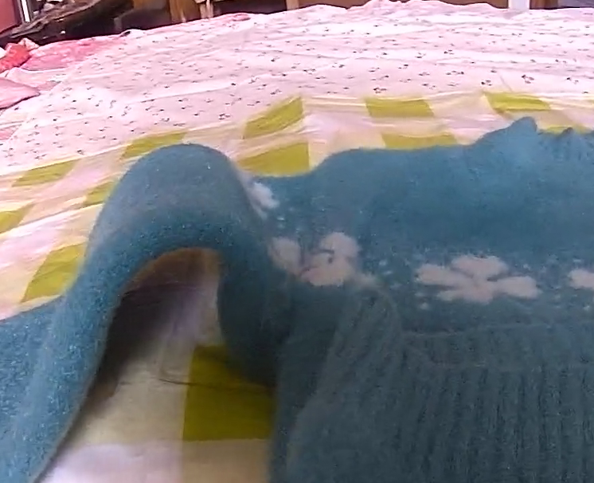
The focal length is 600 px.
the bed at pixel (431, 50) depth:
717 mm
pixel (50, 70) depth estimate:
1005 mm
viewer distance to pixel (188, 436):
202 mm
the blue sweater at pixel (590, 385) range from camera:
187 mm
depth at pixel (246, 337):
208 mm
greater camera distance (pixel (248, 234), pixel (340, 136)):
pixel (340, 136)
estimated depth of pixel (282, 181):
345 mm
